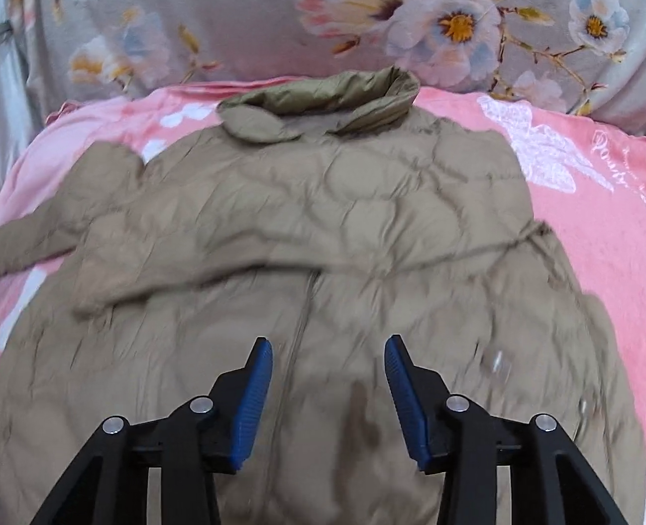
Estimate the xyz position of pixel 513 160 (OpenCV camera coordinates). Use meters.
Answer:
(0.188, -0.102, 0.252)

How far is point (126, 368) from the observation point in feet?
0.48

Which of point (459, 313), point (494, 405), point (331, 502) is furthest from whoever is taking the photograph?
point (459, 313)

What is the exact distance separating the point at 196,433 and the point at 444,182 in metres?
0.25

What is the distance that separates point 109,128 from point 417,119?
0.53 m

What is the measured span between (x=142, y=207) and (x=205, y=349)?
172mm

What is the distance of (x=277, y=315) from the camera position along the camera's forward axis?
0.565ft

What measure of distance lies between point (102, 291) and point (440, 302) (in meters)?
0.25

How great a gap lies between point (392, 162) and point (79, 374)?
29.8 centimetres

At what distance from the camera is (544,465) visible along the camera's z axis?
46 mm

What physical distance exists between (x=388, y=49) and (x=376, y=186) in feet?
1.13

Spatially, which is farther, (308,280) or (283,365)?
(308,280)

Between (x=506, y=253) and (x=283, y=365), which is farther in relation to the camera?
(x=506, y=253)

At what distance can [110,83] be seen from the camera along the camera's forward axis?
0.48 m

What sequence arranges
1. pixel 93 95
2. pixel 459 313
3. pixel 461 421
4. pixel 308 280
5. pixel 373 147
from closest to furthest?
pixel 461 421 < pixel 459 313 < pixel 308 280 < pixel 373 147 < pixel 93 95

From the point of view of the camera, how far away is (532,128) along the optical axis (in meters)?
0.40

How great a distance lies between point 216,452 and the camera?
0.06 meters

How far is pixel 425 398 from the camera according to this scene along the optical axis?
3.10 inches

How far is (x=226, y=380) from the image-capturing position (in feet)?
0.29

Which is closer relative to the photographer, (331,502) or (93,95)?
(331,502)

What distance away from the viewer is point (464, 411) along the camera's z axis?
6.9cm

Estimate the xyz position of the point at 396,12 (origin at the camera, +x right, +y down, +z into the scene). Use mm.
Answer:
(111, -388, 351)

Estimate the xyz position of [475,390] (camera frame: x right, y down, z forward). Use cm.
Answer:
(7.4, 6.2, 12.9)
